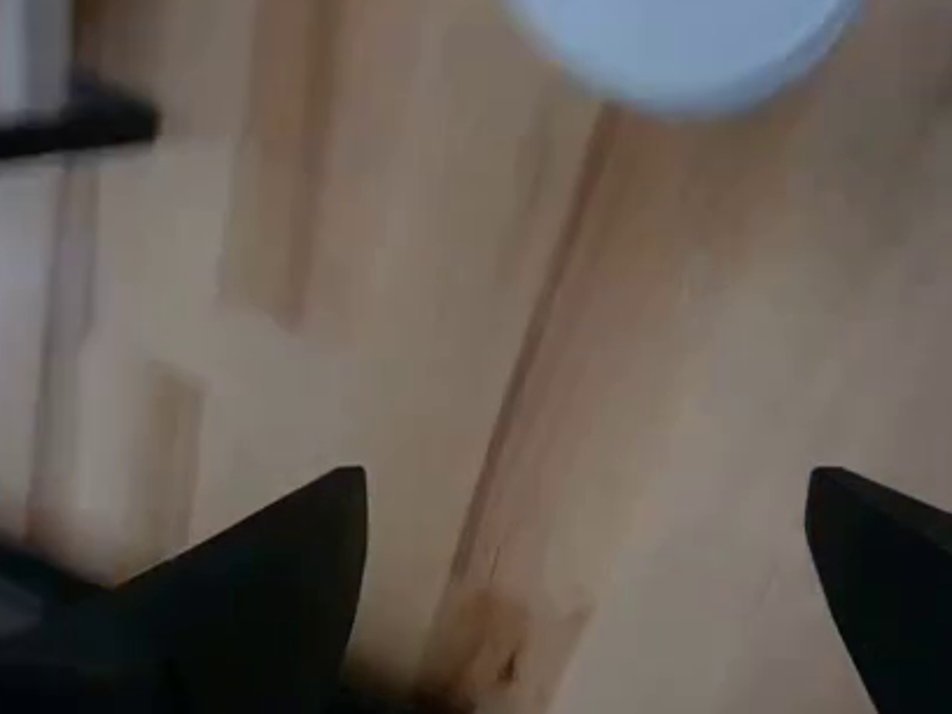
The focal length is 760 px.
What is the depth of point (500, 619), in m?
0.253
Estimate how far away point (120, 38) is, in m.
0.206
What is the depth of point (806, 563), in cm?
22.0
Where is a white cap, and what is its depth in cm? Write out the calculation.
Location: (689, 29)
Edge pixels: (530, 32), (838, 32)
Span in the image = 838 - 530 = 308 px
Actual span: about 3.7 cm
Distance = focal length * actual span / span in the image = 760 * 3.7 / 308 = 9.1 cm
